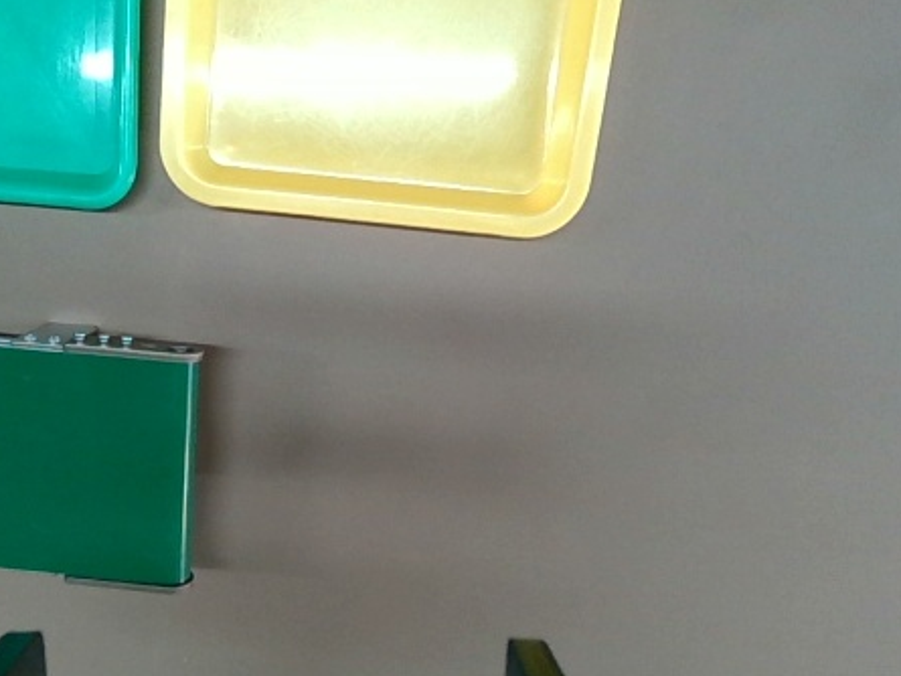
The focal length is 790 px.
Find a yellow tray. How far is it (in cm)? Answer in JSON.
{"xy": [385, 49], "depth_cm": 48.9}
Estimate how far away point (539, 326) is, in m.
0.53
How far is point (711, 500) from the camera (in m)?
0.55
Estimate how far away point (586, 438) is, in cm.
54.5
